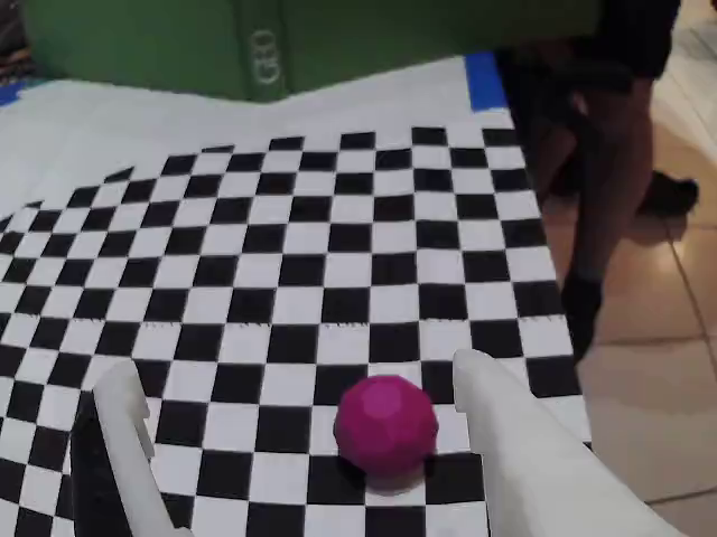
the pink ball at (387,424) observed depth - 18.0 centimetres
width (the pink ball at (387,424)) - 3.2 centimetres
